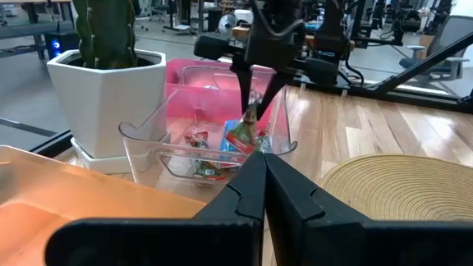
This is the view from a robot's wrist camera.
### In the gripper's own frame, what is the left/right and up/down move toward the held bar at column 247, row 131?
You'd move 6 millimeters left and 79 millimeters down.

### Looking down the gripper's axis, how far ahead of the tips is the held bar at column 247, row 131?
Close to 231 millimeters.

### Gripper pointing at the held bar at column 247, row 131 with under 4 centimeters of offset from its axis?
No

